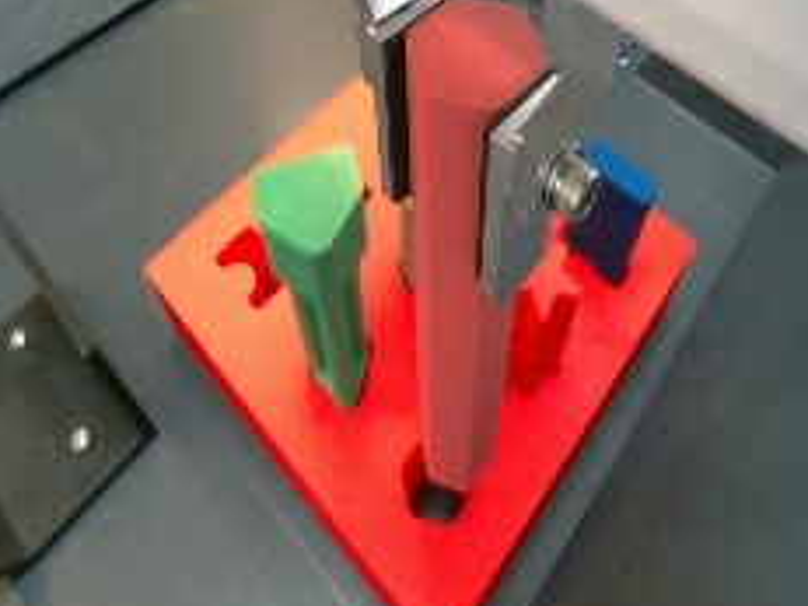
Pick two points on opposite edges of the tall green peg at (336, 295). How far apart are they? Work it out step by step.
Physical size ~ 10.2 cm
Opposite edges: (297, 158), (363, 387)
Size in the image = sqrt((363 - 297)**2 + (387 - 158)**2) = 238 px
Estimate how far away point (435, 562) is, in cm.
24.5
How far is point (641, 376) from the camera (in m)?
0.342
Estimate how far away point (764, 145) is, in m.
0.418
